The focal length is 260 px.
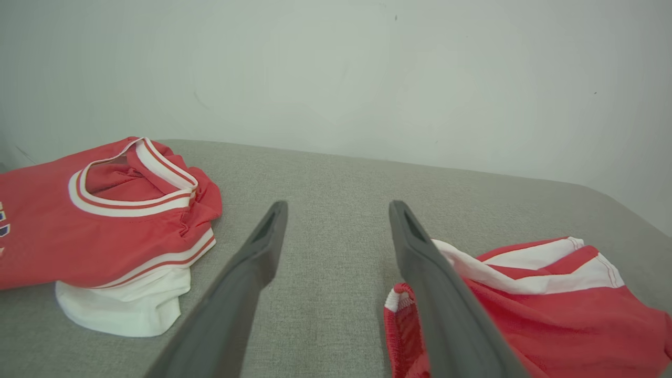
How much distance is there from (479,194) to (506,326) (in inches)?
9.71

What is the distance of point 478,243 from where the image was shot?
0.307m

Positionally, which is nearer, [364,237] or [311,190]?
[364,237]

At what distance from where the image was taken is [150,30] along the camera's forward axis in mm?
478

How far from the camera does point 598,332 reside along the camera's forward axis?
0.696ft

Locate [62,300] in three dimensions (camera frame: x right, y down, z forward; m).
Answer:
(-0.200, 0.088, 0.180)

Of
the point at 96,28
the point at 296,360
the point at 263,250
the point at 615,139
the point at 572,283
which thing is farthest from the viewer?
the point at 615,139

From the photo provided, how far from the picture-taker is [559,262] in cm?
28.4

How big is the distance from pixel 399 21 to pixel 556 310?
522 millimetres

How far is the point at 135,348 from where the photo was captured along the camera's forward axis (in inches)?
6.83

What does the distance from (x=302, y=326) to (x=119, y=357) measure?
12.6 cm

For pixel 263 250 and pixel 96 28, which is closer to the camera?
pixel 263 250

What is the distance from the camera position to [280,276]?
0.231m

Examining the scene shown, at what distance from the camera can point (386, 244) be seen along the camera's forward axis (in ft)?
0.918

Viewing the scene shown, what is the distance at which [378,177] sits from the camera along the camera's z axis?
0.405 meters

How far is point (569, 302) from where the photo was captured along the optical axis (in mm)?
236

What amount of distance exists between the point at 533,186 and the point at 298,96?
20.19 inches

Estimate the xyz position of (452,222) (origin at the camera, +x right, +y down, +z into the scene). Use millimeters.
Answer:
(154, 53, 332)

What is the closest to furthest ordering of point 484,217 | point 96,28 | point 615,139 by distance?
point 484,217, point 96,28, point 615,139

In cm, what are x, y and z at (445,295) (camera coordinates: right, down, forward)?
(2.9, 2.9, 6.5)

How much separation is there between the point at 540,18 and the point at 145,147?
0.757 metres

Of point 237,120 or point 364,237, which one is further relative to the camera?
point 237,120

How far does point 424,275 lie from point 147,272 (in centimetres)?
21.8
